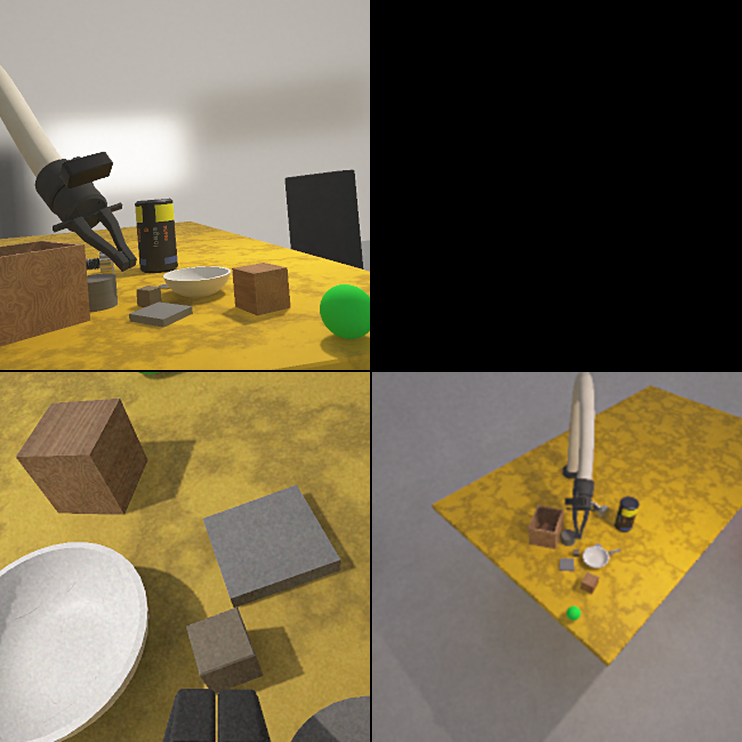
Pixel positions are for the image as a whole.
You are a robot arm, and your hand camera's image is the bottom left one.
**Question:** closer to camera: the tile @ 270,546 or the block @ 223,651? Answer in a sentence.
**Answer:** The block is the nearer one.

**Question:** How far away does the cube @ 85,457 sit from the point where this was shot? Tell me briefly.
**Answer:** 8.0 inches or so.

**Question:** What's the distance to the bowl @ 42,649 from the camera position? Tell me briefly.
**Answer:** Somewhere near 7.5 inches.

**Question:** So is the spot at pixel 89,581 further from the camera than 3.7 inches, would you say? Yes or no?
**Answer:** yes

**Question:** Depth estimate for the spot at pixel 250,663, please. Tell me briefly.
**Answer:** Estimated at 5.9 inches.

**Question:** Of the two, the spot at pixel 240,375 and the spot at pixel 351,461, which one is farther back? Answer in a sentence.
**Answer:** The spot at pixel 240,375 is the farther one.

